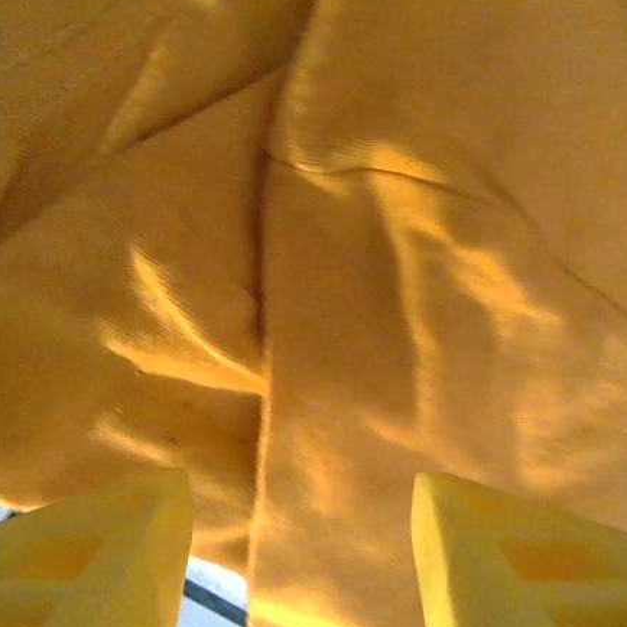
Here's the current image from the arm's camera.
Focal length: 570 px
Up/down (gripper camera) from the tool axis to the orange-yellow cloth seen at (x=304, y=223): Up
